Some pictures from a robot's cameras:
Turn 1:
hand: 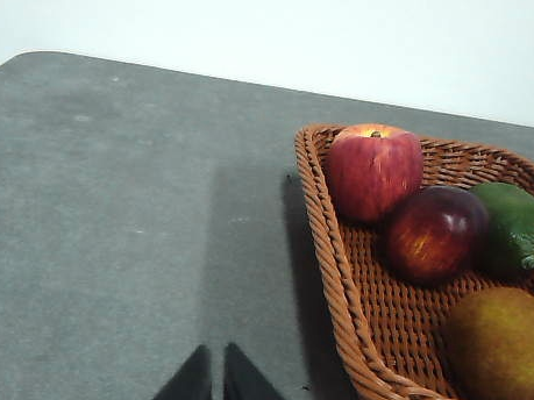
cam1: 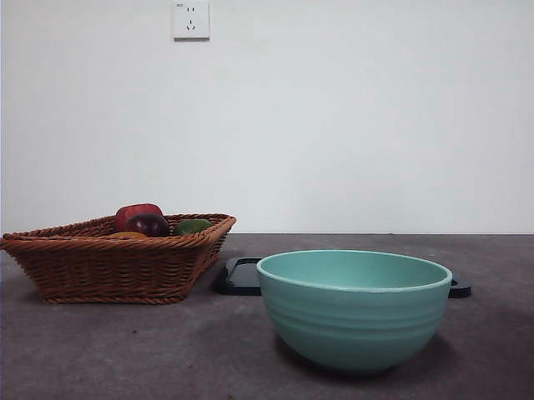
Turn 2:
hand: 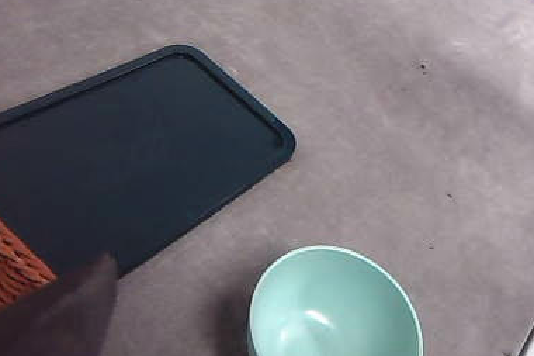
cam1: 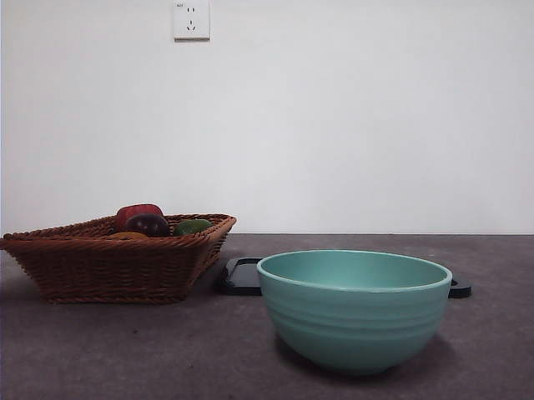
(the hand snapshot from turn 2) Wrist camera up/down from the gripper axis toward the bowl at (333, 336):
Down.
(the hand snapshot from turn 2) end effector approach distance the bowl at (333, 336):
11 inches.
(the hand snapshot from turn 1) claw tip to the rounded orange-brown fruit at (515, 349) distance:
8 inches.
